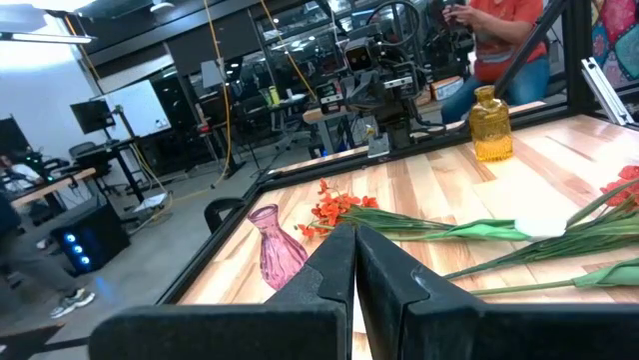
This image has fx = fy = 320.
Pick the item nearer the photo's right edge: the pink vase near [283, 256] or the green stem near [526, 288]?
The green stem.
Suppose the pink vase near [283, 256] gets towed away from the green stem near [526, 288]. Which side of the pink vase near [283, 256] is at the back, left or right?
Right.
